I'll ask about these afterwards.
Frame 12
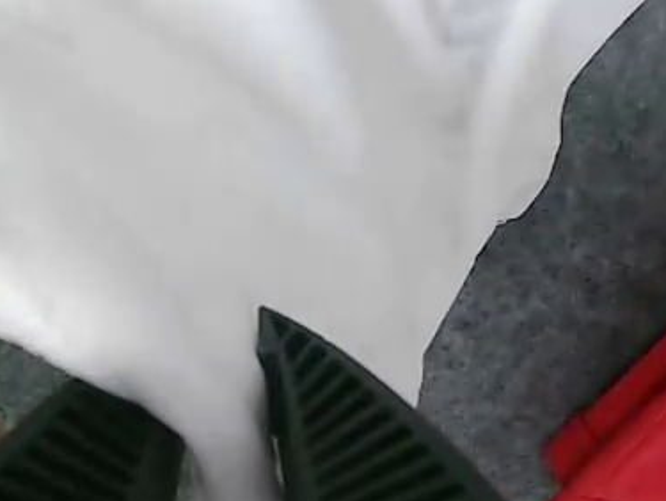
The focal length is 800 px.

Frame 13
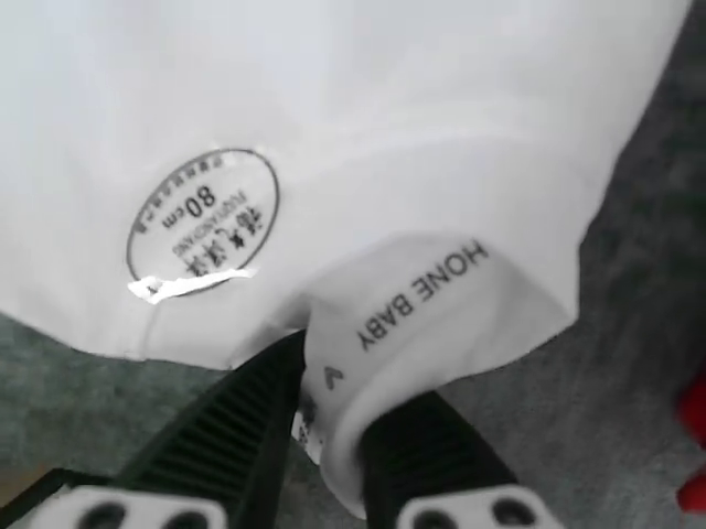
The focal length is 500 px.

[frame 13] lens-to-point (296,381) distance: 11.2 cm.
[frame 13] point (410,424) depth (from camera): 9.8 cm.
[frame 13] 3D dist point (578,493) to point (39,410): 16.0 cm.
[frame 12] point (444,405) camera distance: 25.2 cm.
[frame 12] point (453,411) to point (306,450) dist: 15.7 cm.
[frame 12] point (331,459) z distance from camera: 10.1 cm.
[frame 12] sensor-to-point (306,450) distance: 10.3 cm.
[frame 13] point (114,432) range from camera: 14.5 cm.
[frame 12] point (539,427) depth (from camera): 25.8 cm.
